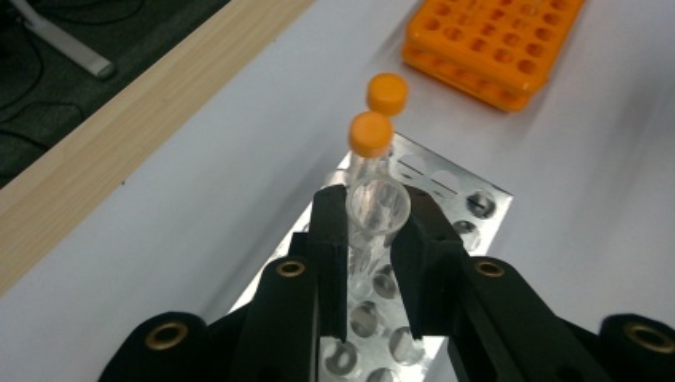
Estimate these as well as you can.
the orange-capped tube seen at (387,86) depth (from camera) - 17.4 centimeters
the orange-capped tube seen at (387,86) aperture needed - 1.9 centimeters
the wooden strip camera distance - 31.2 centimeters
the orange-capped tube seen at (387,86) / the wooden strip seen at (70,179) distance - 30.5 centimeters
